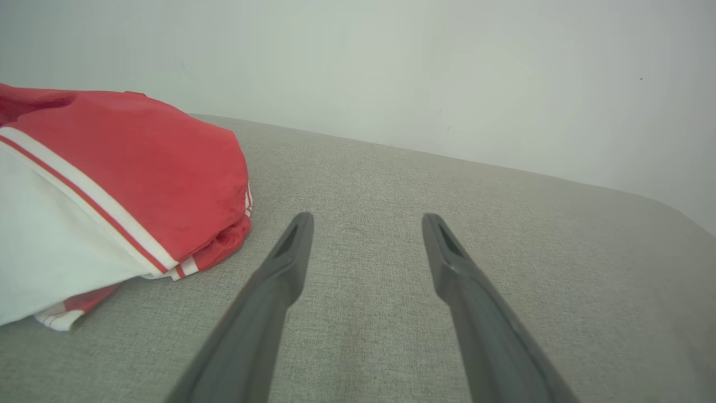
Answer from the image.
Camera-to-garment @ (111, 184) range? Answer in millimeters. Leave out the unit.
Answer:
171
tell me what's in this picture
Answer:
a red and white piece of fabric lies crumpled on a grey surface in front of a pale wall, with two dark gripper fingers reaching in from the bottom.
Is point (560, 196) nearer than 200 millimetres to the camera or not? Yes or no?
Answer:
no
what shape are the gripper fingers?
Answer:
they're long and slanted, with narrow rounded tips.
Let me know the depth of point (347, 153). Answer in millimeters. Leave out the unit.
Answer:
388
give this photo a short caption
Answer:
gripper near a red and white cloth
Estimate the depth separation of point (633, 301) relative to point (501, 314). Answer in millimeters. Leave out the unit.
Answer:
184
